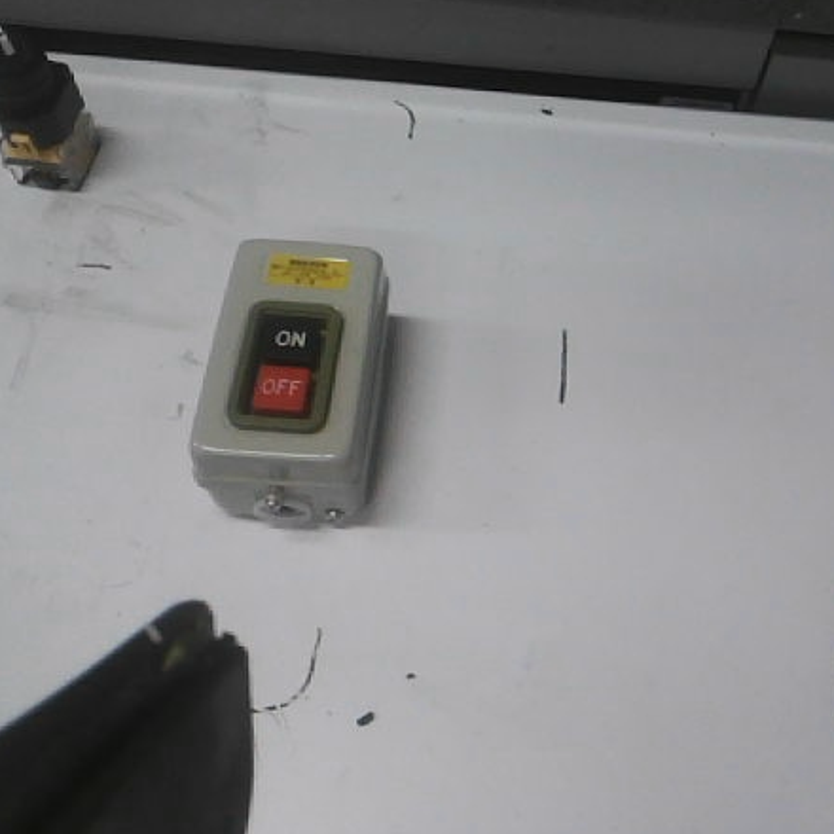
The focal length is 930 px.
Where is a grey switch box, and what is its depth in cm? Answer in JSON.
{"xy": [292, 381], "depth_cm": 32.2}
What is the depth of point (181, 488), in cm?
35.6
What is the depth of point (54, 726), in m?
0.083
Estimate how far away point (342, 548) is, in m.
0.348
